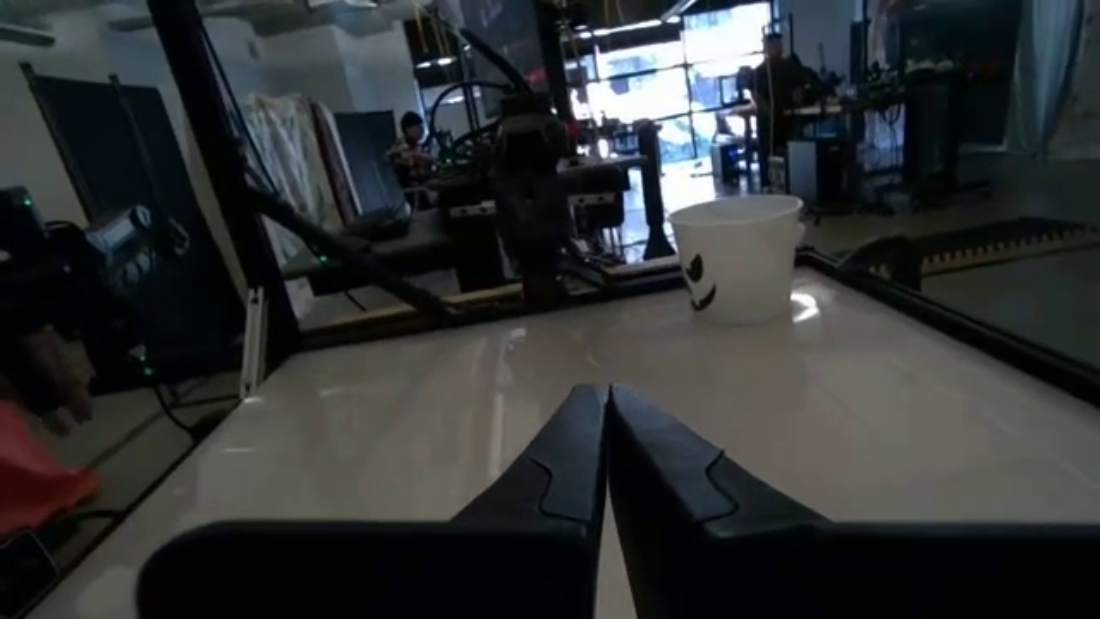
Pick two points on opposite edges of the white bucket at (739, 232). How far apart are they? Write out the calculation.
Actual size ≈ 11.5 cm
Edges: (682, 265), (792, 257)
Apparent size = √((792 − 682)² + (265 − 257)²) = 110 px
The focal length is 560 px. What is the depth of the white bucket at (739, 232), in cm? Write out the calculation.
Depth = focal length × actual size ÷ apparent size = 560 × 11.5 ÷ 110 = 58.5 cm
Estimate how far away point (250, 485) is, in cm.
45.7
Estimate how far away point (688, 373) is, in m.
0.52
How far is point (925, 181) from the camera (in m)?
4.44
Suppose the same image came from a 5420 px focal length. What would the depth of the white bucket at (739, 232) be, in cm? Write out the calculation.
Depth = focal length × actual size ÷ apparent size = 5420 × 11.5 ÷ 110 = 566.6 cm
